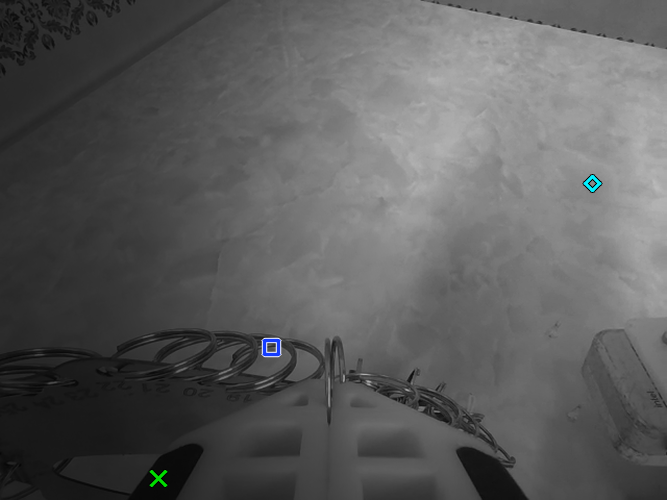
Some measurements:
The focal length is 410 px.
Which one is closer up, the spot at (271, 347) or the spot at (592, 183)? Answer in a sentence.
Between the spot at (271, 347) and the spot at (592, 183), the one that comes first in depth is the spot at (271, 347).
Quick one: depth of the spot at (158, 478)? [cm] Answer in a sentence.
Measured from the camera, the spot at (158, 478) is 5.6 centimeters away.
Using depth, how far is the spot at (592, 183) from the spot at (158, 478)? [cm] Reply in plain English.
Straight-line distance, the spot at (592, 183) to the spot at (158, 478): 39.3 centimeters.
